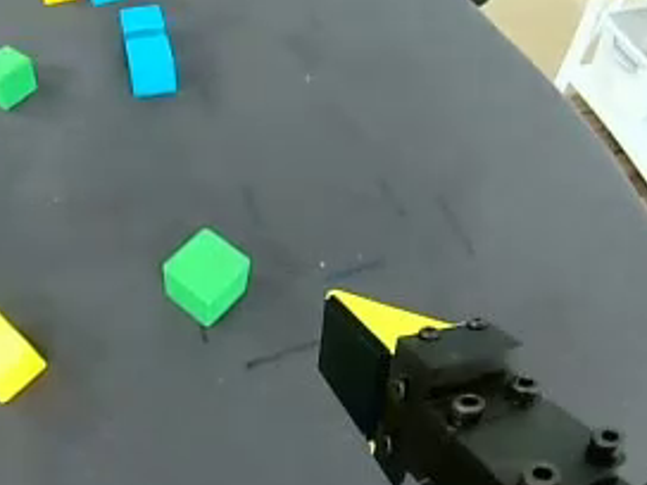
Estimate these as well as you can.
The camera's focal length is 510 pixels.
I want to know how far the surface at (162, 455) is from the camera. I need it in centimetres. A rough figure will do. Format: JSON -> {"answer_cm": 21}
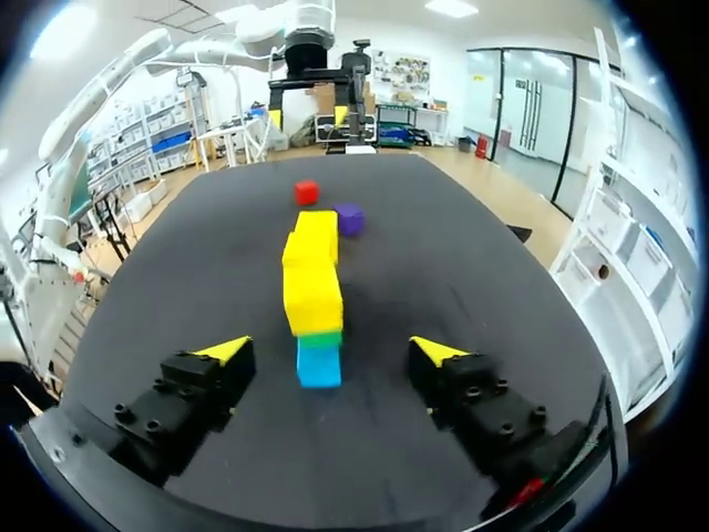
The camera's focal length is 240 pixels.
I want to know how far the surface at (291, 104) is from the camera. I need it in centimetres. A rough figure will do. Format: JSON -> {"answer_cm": 335}
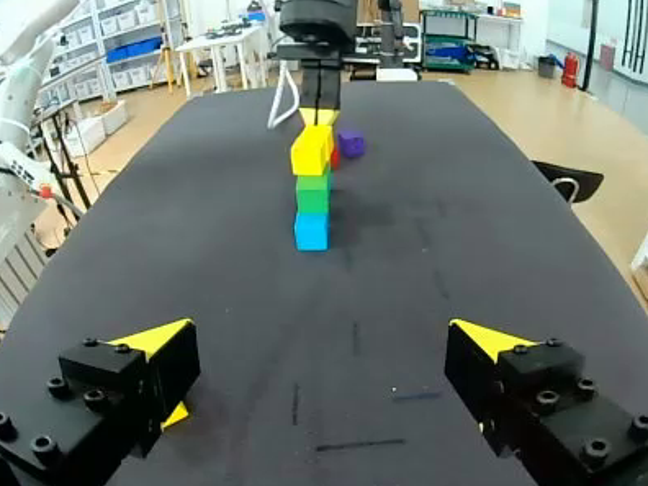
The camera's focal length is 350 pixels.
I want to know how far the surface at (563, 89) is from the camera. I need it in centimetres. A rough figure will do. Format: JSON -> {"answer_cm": 318}
